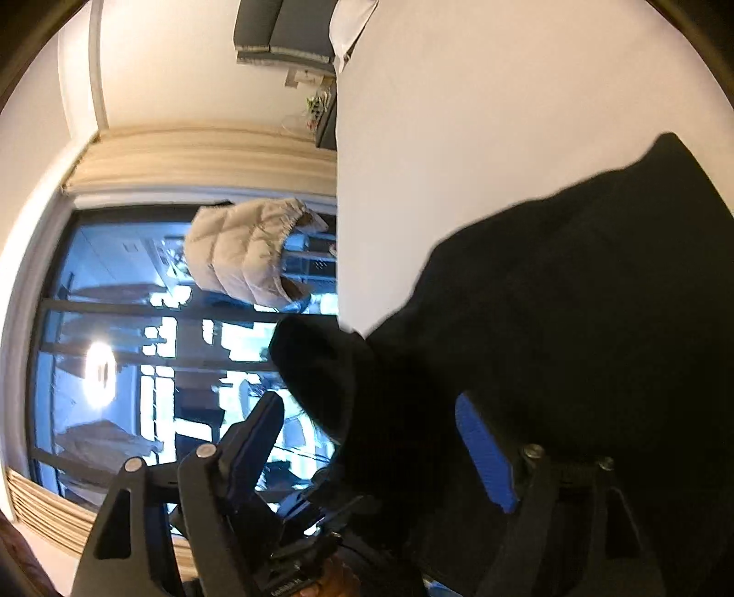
Q: I need to know if the jacket at (247, 253) is closer than 0.6 m to the camera. Return a boolean.
A: False
Q: what depth is point (275, 232) at
No need to be exact.
A: The camera is 1.1 m from point (275, 232).
Q: Tell me how far into the scene point (141, 429) sits, measured from the camera. No need to be exact.
A: Somewhere near 2.0 m.
